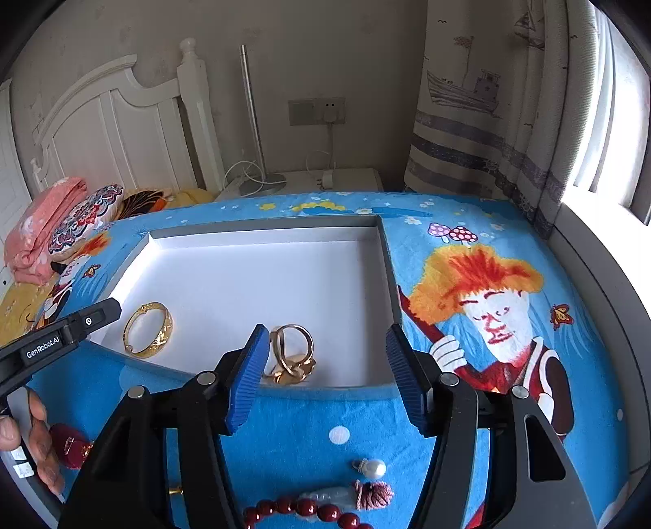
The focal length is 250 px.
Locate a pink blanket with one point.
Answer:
(44, 227)

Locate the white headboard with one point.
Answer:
[118,134]

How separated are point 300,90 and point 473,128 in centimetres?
51.8

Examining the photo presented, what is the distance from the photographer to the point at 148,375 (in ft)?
0.515

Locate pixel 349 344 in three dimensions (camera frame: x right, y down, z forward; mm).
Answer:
(16, 54, 175)

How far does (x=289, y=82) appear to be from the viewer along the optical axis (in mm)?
603

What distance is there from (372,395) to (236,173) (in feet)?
2.864

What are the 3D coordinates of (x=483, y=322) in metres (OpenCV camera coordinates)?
(0.130, 0.045, 0.177)

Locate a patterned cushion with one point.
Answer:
[83,221]

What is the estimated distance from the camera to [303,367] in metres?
0.160

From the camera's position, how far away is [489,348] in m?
0.160

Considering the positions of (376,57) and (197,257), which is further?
(376,57)

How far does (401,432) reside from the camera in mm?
127

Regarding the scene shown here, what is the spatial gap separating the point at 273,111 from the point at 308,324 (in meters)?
0.739

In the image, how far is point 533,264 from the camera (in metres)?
0.220

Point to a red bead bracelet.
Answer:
[301,510]

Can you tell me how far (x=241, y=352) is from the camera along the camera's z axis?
3.61 inches

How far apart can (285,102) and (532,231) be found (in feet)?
2.415

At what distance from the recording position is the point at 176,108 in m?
0.606

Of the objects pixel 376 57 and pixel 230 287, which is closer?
pixel 230 287

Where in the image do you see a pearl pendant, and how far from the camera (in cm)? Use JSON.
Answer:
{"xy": [372, 468], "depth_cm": 10.4}

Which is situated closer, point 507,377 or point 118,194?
point 507,377

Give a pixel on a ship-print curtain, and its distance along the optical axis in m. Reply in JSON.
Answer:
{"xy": [488, 114], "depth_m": 0.349}
